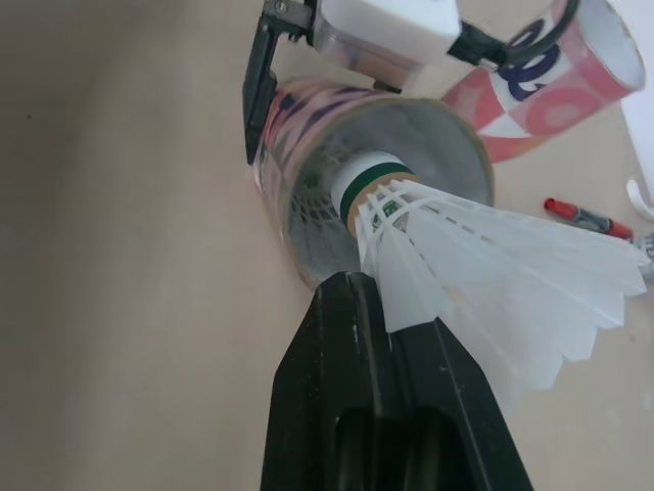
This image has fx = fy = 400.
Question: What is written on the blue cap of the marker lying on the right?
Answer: The marker's cap is red, not blue.

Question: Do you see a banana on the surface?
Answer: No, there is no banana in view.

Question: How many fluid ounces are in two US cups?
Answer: Two US cups contain 16 US fluid ounces.

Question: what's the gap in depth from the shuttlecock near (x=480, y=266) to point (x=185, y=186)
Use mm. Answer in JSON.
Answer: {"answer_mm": 137}

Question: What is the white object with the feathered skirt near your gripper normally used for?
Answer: It is hit back and forth over a net with rackets in badminton.

